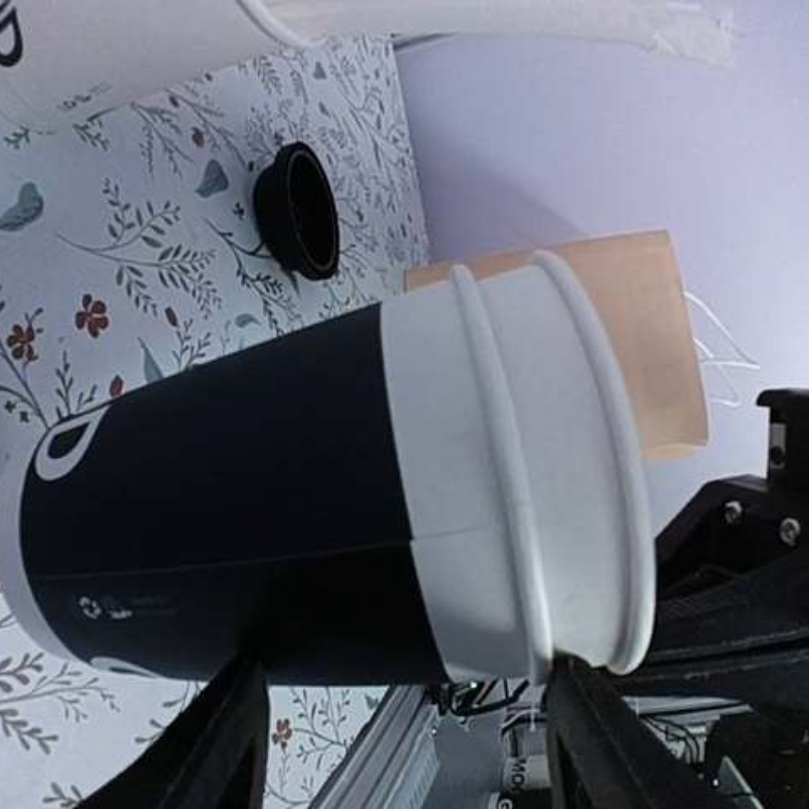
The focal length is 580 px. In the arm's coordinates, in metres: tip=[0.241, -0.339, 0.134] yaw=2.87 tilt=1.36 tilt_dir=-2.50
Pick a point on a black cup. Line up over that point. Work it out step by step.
Black cup: at (283, 223)
Spot straight below the gripper: (342, 684)
Error right in the picture ≈ 0.104 m (measured parallel to the ground, though from here the point appears left of the landing spot)
Error up in the picture ≈ 0.231 m
Picture right, in the arm's axes = (cos(yaw), sin(yaw)) = (cos(2.87), sin(2.87)) = (-0.963, 0.268)
Picture up, in the arm's axes = (-sin(yaw), cos(yaw)) = (-0.268, -0.963)
Move = error right × picture right + error up × picture up = 0.104 × (-0.963, 0.268) + 0.231 × (-0.268, -0.963) = (-0.162, -0.195) m
New position = tip + move = (0.241, -0.339) + (-0.162, -0.195) = (0.079, -0.534) m
Distance to move = √((-0.162)² + (-0.195)²) = 0.254 m
Lined up already (within 0.02 m)? 0.254 ≥ 0.02, so no
